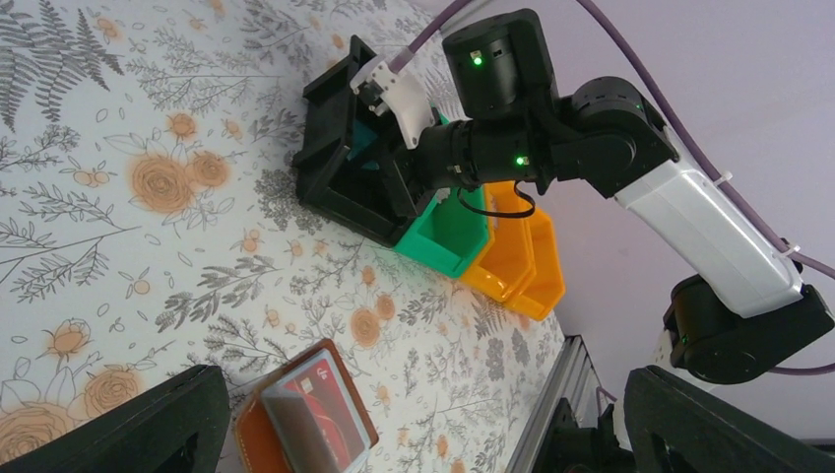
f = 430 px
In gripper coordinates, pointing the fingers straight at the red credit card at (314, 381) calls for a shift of 8.9 centimetres left and 18.1 centimetres down.
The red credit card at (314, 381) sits 27.6 centimetres from the gripper's fingertips.
